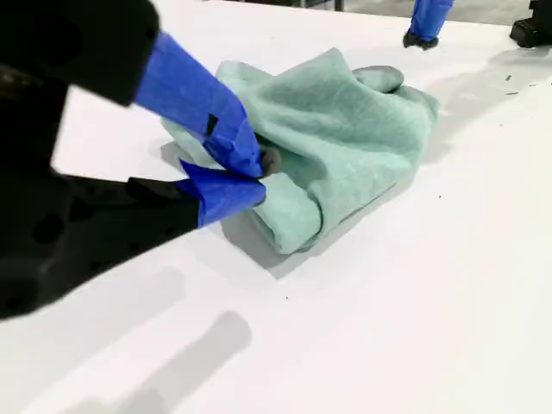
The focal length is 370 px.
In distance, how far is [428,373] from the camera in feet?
0.347

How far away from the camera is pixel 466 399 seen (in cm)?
10.0

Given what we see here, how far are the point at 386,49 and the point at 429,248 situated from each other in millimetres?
205

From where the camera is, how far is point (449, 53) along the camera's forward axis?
0.888 feet

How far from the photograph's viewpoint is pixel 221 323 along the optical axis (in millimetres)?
120

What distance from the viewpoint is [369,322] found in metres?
0.118

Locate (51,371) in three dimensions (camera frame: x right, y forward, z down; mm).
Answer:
(-73, 114, 57)

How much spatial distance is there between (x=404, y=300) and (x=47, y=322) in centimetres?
11.8

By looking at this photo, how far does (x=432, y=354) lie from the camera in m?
0.110

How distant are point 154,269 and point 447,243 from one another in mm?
109

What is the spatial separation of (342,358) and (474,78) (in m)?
0.211

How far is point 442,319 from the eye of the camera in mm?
118

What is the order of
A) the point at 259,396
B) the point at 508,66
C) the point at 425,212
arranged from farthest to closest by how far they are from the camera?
the point at 508,66 → the point at 425,212 → the point at 259,396

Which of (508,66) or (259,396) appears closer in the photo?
(259,396)

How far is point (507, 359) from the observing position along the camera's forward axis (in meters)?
0.109

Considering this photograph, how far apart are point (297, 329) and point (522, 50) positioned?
26.6 cm

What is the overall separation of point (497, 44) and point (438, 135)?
0.457 ft

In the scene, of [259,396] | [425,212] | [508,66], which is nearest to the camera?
[259,396]

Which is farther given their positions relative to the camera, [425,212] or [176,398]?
[425,212]

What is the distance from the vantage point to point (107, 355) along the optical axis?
0.115 m

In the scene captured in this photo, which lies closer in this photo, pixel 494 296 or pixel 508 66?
pixel 494 296

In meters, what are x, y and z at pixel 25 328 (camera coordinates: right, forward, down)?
(-0.088, 0.124, 0.046)

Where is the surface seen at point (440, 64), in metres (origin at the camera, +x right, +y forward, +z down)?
(0.099, 0.258, -0.101)
